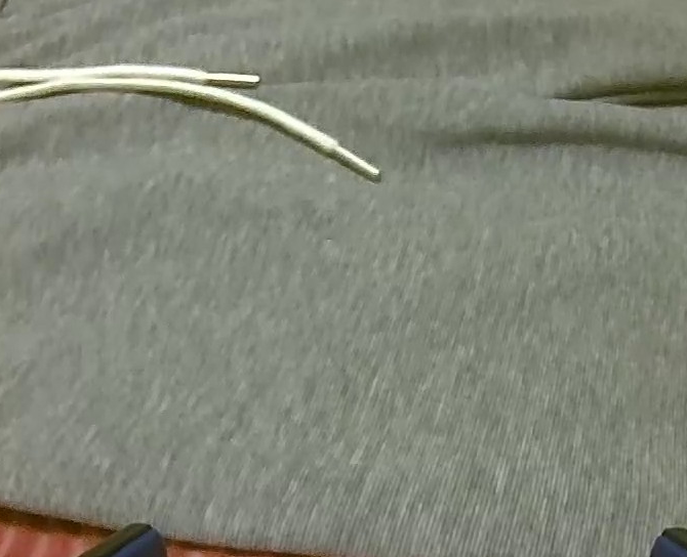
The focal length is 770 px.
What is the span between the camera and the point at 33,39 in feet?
1.280

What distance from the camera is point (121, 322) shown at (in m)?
0.249

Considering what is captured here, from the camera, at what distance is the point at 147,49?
355 millimetres

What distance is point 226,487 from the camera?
0.205 m

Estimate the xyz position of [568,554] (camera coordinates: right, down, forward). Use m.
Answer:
(0.059, 0.073, 0.186)

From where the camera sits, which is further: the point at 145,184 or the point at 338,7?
the point at 338,7

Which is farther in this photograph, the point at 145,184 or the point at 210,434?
the point at 145,184

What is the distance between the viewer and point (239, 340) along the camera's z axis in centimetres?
24.2

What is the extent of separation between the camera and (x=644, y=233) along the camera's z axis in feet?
0.879

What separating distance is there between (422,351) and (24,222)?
16.5cm

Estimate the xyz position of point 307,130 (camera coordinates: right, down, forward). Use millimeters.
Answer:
(-15, -61, 309)

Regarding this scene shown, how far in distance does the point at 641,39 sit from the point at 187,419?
10.82 inches

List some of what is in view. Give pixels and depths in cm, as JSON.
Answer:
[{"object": "grey pants", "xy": [400, 308], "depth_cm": 24.8}]

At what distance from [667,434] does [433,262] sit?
98 mm

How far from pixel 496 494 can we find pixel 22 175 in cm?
23.1

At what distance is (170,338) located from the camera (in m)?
0.243

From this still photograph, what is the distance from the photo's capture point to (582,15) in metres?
0.349

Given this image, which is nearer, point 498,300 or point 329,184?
point 498,300
